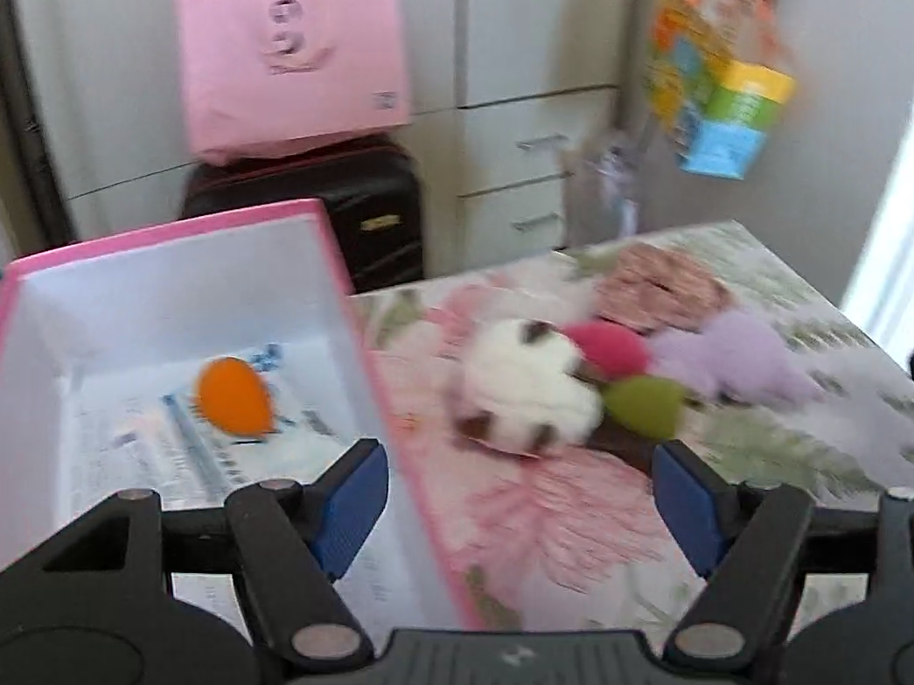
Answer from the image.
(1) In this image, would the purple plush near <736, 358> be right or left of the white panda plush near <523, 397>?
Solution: right
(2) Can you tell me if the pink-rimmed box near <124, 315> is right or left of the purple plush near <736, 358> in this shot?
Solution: left
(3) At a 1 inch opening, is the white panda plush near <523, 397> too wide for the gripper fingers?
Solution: yes
